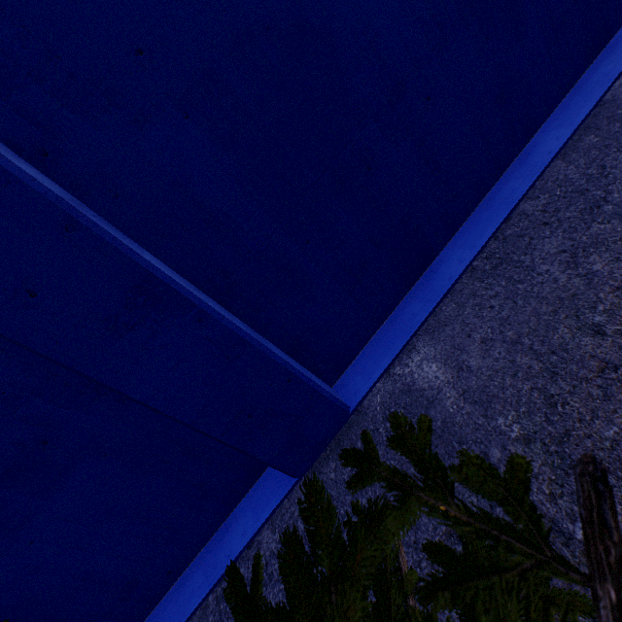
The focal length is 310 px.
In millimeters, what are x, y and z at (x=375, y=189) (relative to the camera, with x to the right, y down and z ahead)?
(715, -1350, 3441)

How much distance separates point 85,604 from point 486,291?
5.42 m

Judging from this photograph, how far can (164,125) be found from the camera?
8.29 ft

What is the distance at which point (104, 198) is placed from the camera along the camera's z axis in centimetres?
249

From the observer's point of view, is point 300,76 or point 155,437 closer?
point 300,76

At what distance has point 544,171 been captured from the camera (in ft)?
12.2

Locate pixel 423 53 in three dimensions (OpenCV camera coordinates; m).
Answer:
(1.18, -2.69, 3.26)

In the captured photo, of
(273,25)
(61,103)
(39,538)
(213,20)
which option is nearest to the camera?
(61,103)

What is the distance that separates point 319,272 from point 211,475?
2.61m

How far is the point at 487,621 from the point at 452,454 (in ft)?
8.00

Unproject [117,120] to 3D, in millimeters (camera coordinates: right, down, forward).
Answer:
(-1494, -1464, 2396)

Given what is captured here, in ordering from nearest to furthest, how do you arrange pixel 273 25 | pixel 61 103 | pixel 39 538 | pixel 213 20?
pixel 61 103 → pixel 213 20 → pixel 273 25 → pixel 39 538

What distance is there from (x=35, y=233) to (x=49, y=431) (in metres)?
1.83

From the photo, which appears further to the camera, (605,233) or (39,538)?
(39,538)

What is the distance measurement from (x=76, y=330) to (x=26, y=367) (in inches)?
32.9

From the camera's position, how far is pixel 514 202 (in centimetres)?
370

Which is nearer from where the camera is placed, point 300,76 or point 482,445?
point 482,445

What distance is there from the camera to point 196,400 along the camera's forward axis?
2.72 meters

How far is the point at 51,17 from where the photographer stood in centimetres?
212

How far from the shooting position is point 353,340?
12.7ft

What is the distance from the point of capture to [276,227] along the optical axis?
311cm

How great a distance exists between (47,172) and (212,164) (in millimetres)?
1201

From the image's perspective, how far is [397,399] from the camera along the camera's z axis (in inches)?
127
